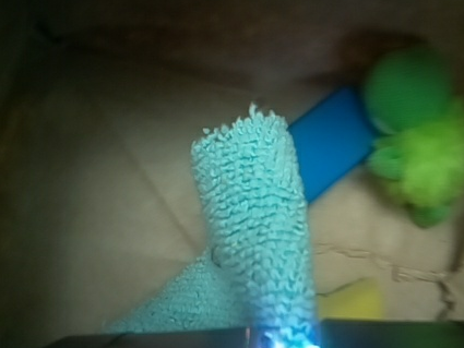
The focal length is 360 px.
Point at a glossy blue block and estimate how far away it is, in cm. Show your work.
Position in the image: (331, 140)
Edge pixels: (308, 112), (350, 169)
Apparent size = sqrt((350 - 308)**2 + (169 - 112)**2) = 71 px
Actual size ~ 2.9 cm
Distance from the camera = focal length * actual size / apparent size = 360 * 2.9 / 71 = 14.7 cm
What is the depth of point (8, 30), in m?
0.106
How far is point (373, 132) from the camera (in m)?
0.143
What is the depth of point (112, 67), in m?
0.148
